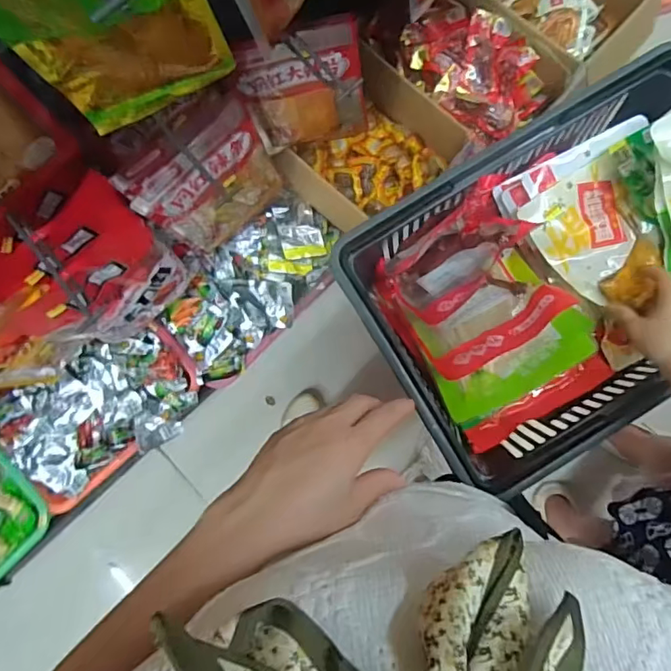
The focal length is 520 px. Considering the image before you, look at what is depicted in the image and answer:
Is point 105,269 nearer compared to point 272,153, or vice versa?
point 105,269

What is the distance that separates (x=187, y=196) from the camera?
0.702 meters

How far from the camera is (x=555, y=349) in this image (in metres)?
0.525

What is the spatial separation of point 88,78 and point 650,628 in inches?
23.88

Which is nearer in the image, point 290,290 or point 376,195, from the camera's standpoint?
point 290,290

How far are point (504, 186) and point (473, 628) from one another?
0.538 m

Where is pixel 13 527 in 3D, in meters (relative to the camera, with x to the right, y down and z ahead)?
(-0.606, 0.357, 1.068)

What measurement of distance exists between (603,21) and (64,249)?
1127mm

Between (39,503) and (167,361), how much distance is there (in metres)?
0.354

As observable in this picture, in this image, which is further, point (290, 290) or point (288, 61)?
point (290, 290)

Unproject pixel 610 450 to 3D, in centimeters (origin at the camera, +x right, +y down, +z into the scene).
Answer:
(61.8, 25.4, 114.5)

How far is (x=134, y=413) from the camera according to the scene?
100.9 cm

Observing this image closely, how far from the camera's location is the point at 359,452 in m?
0.334

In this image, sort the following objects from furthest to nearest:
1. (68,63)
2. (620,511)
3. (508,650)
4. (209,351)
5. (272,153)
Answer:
(209,351) → (272,153) → (620,511) → (68,63) → (508,650)

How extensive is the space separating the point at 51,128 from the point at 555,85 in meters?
0.886

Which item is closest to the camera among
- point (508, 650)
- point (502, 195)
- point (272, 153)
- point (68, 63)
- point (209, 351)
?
point (508, 650)

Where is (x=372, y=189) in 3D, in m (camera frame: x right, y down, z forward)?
(0.077, -0.299, 1.033)

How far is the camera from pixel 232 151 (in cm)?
69.4

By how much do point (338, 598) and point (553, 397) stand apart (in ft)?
1.375

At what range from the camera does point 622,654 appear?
178 mm

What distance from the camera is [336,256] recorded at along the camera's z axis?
0.555 m

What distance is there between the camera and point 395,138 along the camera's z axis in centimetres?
102.2

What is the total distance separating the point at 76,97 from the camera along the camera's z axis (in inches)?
20.97
